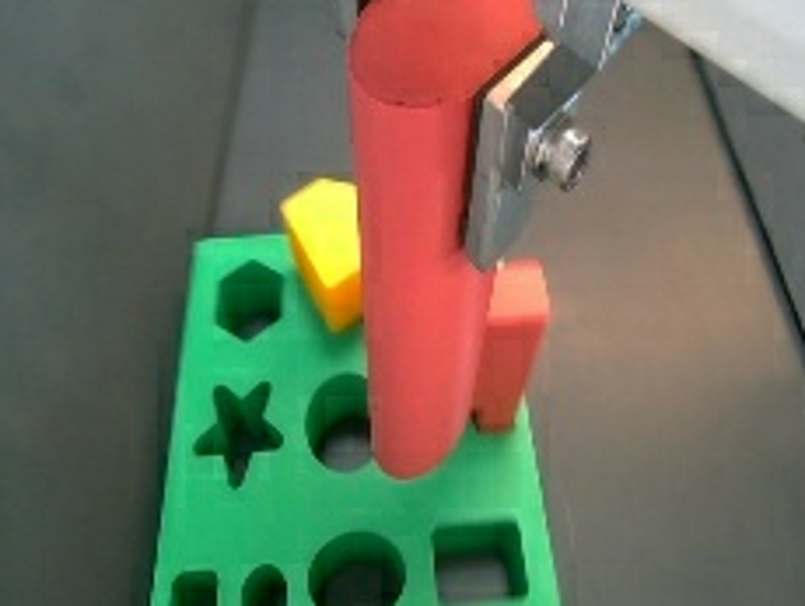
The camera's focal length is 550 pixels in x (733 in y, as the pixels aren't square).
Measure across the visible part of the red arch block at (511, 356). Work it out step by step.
Actual size ≈ 9.7 cm
Edge pixels: (499, 428), (527, 262)
Size in pixels = √((527 - 499)² + (428 - 262)²) = 168 px
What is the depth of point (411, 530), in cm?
32.6
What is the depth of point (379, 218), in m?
0.145
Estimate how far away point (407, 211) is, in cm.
13.8
